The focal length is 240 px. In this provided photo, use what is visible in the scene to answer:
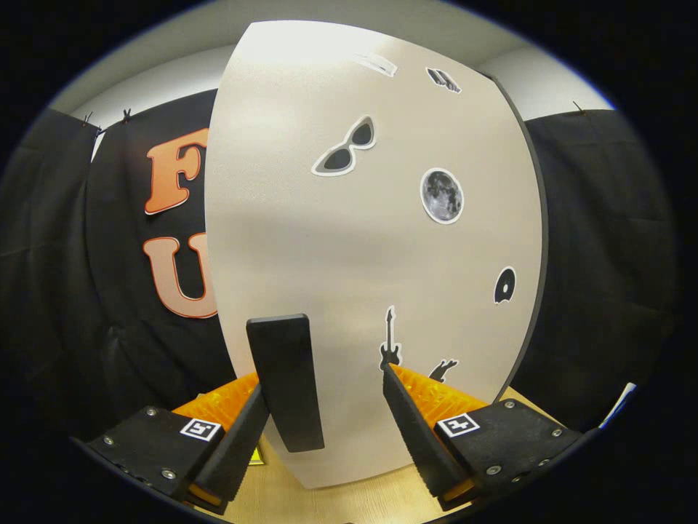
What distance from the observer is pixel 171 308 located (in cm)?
58.5

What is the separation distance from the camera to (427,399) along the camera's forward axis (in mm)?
99

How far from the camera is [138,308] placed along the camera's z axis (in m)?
0.554

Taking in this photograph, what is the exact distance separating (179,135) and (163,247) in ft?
1.355

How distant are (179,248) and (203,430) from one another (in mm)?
680

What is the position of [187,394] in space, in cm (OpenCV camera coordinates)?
(-63.6, 60.7, 64.8)

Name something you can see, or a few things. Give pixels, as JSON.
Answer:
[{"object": "grey moon", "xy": [440, 196]}, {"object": "little guitar", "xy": [388, 347]}, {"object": "black disc", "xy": [504, 286]}, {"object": "shoe cabinet door", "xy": [368, 239]}]

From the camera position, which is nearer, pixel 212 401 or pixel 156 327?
pixel 212 401

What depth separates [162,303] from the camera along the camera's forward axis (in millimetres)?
577

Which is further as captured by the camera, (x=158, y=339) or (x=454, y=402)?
(x=158, y=339)

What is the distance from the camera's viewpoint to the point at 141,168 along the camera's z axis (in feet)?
1.567

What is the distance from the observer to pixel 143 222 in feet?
1.707

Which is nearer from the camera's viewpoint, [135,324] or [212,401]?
[212,401]

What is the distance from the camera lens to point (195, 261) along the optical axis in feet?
1.914

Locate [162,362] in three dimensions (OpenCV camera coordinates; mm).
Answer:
(-683, 421, 603)

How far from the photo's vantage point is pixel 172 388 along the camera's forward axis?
625mm

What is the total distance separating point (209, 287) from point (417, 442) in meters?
0.687

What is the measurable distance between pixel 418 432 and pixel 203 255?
0.686 metres
